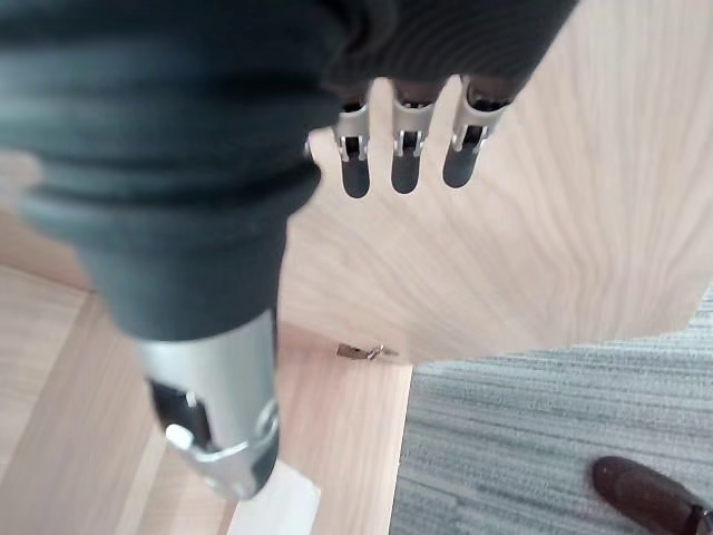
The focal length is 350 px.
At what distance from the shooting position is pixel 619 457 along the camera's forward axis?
1.940 ft

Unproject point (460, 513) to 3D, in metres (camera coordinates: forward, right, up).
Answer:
(0.685, 0.235, -0.444)

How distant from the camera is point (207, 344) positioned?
0.07 meters

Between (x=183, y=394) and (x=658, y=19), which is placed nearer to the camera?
(x=183, y=394)

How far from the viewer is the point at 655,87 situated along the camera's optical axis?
15.5 cm

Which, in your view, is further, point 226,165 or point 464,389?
point 464,389

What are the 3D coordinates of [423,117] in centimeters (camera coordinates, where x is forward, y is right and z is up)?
(14.0, 3.3, 6.6)

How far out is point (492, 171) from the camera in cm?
20.8

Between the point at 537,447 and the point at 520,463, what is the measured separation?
4.3cm

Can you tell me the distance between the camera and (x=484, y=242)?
278mm

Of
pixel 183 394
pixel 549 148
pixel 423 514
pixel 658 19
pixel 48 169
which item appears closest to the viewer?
pixel 48 169

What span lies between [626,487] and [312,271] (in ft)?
1.97

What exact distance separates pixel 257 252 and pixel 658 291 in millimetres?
426

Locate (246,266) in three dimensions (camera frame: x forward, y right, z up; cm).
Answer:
(6.5, -1.7, 0.3)

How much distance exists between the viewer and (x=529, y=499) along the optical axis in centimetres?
64.0

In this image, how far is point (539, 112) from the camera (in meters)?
0.17

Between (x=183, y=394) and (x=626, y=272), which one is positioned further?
(x=626, y=272)

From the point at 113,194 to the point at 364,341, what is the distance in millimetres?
514

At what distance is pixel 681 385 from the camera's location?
58.6 centimetres

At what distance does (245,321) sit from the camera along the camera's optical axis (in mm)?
71

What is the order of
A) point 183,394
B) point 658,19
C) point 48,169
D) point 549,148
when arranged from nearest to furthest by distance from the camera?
1. point 48,169
2. point 183,394
3. point 658,19
4. point 549,148

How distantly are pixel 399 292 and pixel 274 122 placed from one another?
1.081 ft

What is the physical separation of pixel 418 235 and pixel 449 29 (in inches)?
8.50
